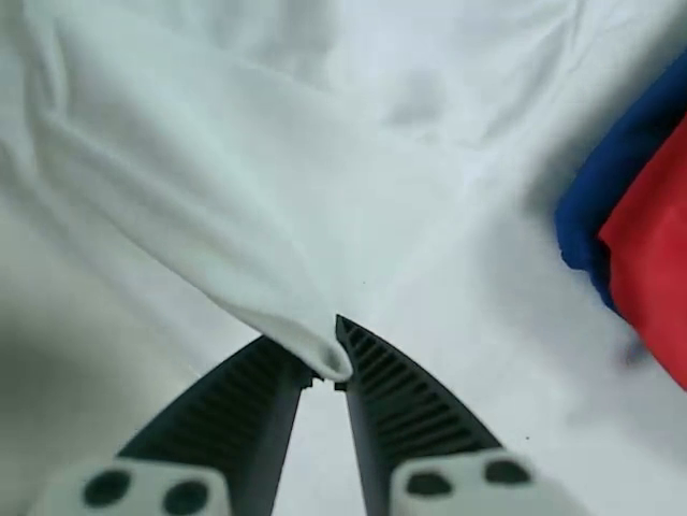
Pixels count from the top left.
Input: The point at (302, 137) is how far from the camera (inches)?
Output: 7in
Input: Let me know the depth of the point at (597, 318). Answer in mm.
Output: 201mm
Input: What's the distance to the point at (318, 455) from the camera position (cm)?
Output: 19cm
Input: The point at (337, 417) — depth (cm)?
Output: 19cm
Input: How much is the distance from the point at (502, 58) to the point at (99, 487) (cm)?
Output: 17cm
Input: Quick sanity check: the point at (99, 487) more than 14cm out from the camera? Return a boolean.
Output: false
